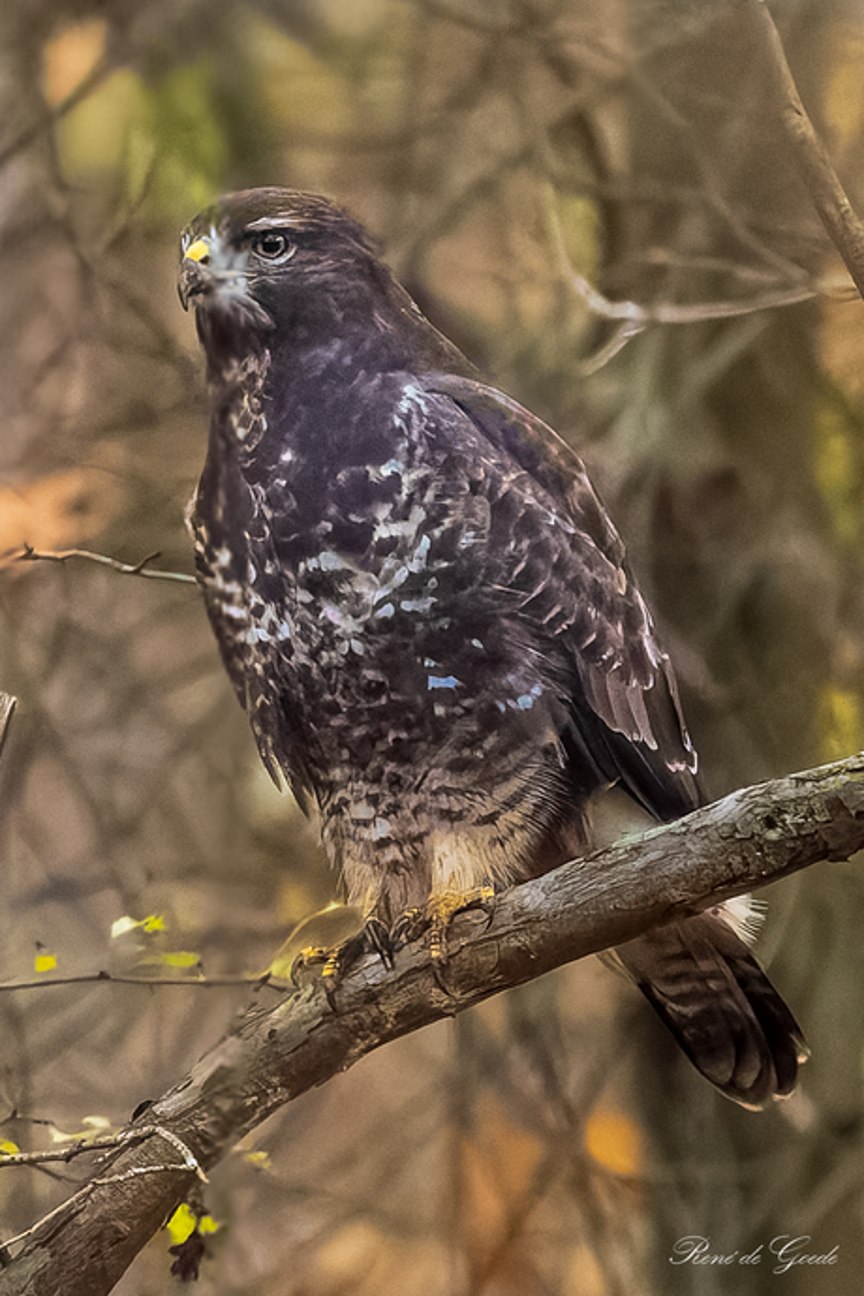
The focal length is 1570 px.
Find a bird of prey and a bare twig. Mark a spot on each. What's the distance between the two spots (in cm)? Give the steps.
Bird of prey: pixel (436, 609), depth ~ 75.1 cm
Bare twig: pixel (102, 560), depth ~ 80.3 cm
Difference in the image plane ~ 17.3 cm
Depth difference = 80.3 - 75.1 = 5.2 cm
Straight-line distance = sqrt(difference in the image plane**2 + depth difference**2) = sqrt(17.3**2 + 5.2**2) = 18.1 cm
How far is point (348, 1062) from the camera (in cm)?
75.5
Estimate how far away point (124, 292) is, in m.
0.805
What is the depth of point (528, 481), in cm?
76.5
